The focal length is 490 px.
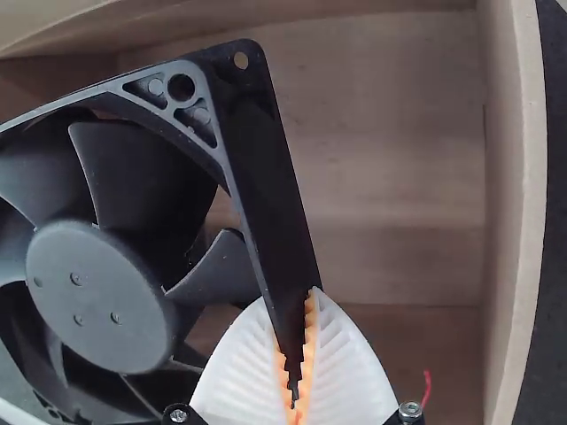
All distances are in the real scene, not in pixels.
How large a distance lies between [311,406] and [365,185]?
4.21 inches

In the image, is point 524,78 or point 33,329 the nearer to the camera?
point 524,78

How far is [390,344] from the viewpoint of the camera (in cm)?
17.2

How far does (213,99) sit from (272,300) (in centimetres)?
4.9

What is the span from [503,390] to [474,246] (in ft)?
0.284

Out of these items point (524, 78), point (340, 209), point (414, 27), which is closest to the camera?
point (524, 78)

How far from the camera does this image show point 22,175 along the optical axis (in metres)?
0.125

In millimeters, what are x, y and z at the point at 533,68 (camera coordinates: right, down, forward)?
(50, -32, 83)

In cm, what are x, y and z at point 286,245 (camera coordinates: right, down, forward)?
(-0.1, 0.6, 12.8)

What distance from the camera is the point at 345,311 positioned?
202 mm

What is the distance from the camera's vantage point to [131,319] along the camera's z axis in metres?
0.131

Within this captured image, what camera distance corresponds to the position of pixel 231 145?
0.103m

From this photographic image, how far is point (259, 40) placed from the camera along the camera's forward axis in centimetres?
18.8

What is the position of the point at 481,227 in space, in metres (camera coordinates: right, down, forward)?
(0.075, 0.002, 0.180)

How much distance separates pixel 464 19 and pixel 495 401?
0.438 ft

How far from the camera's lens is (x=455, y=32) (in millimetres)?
161

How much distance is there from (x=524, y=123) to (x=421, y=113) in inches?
3.58

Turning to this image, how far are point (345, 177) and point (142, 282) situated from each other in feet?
0.322

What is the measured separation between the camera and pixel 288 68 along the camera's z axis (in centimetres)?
18.8

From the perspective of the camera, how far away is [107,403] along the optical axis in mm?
158

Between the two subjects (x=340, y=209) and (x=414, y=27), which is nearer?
(x=414, y=27)

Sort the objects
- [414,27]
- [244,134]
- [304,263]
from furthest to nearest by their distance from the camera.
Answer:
[414,27] → [304,263] → [244,134]

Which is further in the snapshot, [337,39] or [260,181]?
[337,39]
